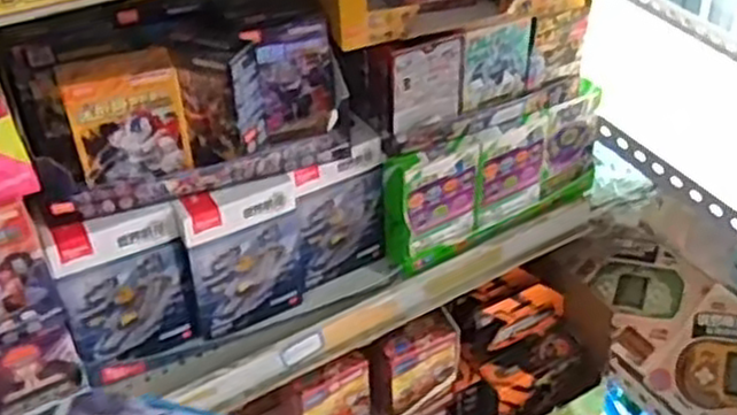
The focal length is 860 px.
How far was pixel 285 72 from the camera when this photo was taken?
0.694 m

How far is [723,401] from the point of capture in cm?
91.9

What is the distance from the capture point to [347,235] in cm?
79.1

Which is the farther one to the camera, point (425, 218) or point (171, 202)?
point (425, 218)

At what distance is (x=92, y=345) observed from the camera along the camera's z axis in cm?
71.1

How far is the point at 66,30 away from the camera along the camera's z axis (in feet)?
2.213

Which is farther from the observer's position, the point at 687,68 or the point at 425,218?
the point at 687,68

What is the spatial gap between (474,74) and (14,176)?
0.367 m

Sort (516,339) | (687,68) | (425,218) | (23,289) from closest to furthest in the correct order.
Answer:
(23,289) → (425,218) → (516,339) → (687,68)

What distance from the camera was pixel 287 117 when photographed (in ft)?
2.378

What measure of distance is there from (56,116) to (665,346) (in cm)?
69.0

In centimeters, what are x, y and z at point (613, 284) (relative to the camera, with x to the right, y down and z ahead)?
(31.2, 9.8, 105.9)

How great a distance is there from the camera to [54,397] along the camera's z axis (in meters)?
0.692

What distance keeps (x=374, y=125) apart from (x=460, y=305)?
312 millimetres

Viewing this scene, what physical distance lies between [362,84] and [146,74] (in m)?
0.193

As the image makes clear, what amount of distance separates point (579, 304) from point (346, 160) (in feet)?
1.206

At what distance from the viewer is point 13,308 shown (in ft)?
2.025

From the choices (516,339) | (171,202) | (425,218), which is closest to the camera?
(171,202)

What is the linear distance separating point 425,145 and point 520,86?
0.110 metres

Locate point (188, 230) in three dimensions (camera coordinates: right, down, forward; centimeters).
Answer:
(-13.2, 1.7, 68.0)

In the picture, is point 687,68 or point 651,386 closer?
point 651,386

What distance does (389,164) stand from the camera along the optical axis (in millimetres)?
756

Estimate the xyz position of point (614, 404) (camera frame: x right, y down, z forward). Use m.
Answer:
(0.365, 0.290, 1.232)
